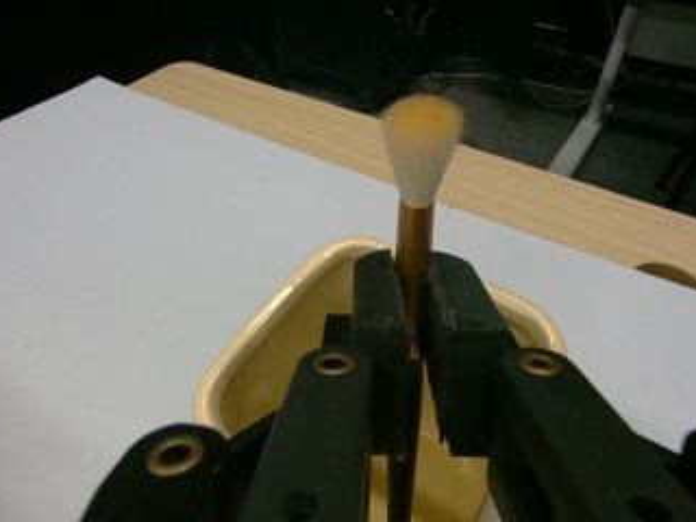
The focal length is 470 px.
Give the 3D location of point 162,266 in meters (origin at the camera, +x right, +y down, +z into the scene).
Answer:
(-0.119, 0.003, 0.309)

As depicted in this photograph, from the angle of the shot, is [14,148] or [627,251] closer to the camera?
[627,251]

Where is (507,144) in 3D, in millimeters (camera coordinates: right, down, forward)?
(510, -371, 1485)

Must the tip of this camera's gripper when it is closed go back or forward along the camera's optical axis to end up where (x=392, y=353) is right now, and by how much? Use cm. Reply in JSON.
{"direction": "back", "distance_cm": 3.8}

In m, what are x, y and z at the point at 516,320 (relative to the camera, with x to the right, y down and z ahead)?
(0.049, 0.017, 0.135)

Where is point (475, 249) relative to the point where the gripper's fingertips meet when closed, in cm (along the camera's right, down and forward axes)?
(6.9, -1.4, 18.9)

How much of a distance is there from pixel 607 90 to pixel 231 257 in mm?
1495

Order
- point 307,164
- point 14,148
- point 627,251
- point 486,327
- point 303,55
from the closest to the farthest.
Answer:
point 486,327, point 627,251, point 307,164, point 14,148, point 303,55

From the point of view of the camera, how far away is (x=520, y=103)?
1.657 meters

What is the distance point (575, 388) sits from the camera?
62 millimetres

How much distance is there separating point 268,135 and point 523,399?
1.376 feet

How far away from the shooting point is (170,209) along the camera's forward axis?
0.347 meters

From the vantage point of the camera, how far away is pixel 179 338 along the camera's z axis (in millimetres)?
268

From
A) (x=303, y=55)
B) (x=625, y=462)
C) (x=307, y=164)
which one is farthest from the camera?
(x=303, y=55)

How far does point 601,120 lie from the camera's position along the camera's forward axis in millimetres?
1489

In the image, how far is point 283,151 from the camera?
0.391 meters

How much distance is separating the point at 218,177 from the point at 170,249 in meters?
0.080

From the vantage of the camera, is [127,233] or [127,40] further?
[127,40]

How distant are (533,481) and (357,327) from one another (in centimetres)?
3.3

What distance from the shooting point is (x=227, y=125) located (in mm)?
423

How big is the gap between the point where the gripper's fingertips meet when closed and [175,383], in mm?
181

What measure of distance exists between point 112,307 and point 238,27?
1363 millimetres

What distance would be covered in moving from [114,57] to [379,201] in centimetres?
131.3

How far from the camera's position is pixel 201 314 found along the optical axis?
11.01 inches

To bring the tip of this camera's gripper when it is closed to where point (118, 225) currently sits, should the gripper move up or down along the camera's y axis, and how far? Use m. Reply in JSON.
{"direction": "up", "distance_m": 0.032}

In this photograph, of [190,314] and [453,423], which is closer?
[453,423]

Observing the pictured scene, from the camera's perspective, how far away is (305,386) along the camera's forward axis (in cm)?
6.4
